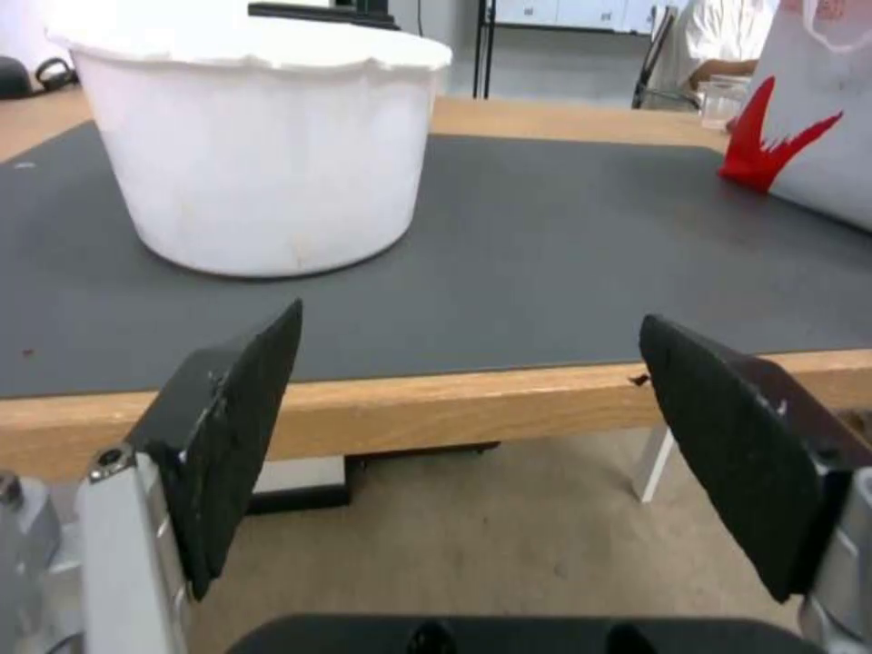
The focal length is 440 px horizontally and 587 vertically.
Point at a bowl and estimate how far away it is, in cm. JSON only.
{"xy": [263, 154], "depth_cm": 23.3}
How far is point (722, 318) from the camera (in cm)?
27.8
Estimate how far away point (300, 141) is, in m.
0.236
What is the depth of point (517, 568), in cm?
105.4
